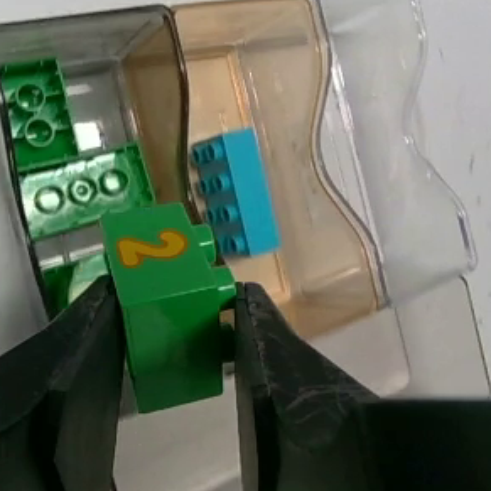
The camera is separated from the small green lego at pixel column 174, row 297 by 13.1cm.
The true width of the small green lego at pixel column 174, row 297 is 2.3cm.
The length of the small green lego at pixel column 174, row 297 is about 4.6cm.
